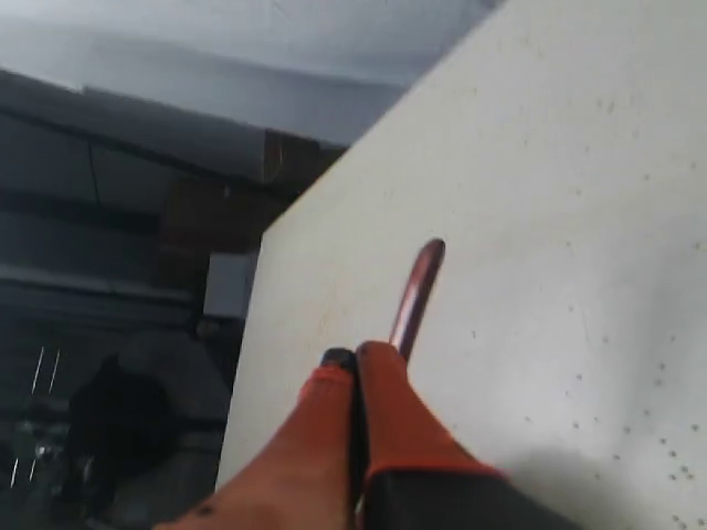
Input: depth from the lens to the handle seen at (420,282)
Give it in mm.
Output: 212 millimetres from the camera.
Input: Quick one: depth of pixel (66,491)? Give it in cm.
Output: Around 183.6 centimetres.
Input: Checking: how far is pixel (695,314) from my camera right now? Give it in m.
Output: The camera is 0.174 metres from pixel (695,314).
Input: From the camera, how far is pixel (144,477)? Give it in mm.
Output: 1856 millimetres.
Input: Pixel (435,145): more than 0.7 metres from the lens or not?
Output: no
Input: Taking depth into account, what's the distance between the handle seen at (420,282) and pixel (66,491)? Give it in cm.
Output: 206.6 centimetres
